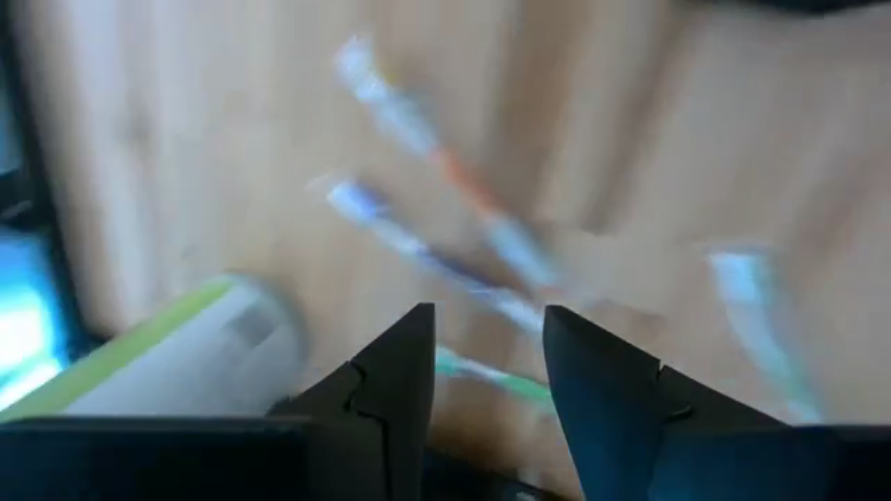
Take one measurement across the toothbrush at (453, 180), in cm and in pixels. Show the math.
Physical span ≈ 19.2 cm
Edge pixels: (343, 47), (549, 295)
Span in pixels = √((549 - 343)² + (295 - 47)²) = 322 px
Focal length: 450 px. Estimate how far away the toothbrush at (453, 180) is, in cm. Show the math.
Distance from the camera = focal length × physical span / span in pixels = 450 × 19.2 / 322 = 26.8 cm
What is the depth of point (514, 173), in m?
0.261
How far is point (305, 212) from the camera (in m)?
0.306
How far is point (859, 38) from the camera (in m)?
0.199
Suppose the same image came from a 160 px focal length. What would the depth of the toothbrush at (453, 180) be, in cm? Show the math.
Distance from the camera = focal length × physical span / span in pixels = 160 × 19.2 / 322 = 9.5 cm
